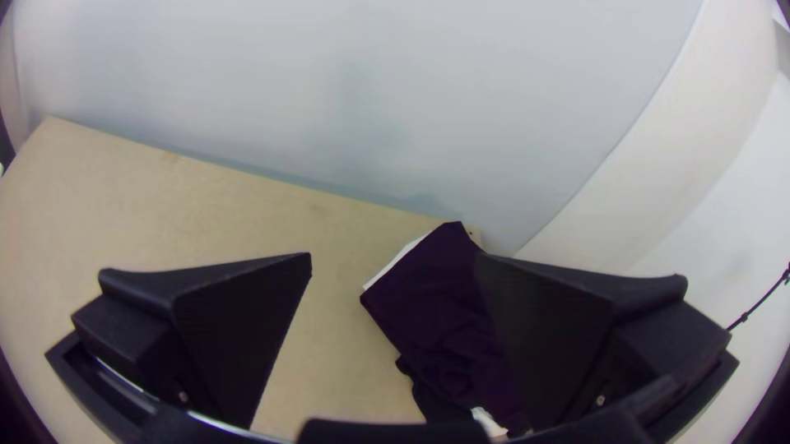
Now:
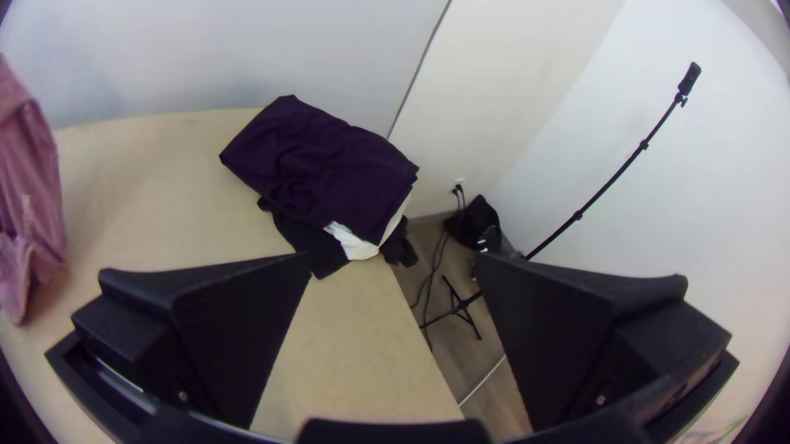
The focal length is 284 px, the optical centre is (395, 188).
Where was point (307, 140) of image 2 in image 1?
[479, 313]
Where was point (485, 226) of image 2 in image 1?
hidden
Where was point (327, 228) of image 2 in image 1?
[472, 410]
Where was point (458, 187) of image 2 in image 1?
hidden
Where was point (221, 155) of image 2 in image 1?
[363, 297]
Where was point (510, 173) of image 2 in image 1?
hidden
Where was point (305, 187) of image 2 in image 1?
[464, 372]
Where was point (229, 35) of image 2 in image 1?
[388, 111]
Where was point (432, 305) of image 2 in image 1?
hidden
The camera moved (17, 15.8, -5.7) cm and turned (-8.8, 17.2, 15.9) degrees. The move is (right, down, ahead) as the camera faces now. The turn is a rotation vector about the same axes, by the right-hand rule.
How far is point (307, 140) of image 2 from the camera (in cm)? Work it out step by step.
In image 1: (479, 313)
Lens distortion: too large to triangulate
Estimated depth: about 41.5 cm
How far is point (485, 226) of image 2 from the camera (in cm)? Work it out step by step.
In image 1: hidden, so can't triangulate
Estimated depth: about 165.0 cm
